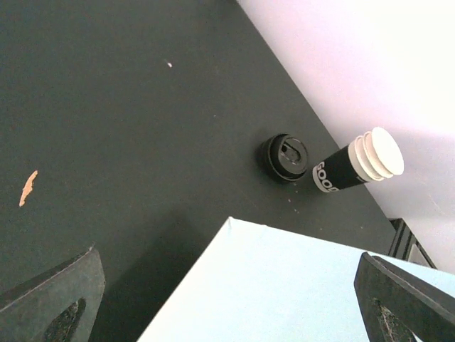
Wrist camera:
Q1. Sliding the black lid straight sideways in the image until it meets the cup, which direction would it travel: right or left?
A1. right

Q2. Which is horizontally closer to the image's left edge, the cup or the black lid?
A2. the black lid

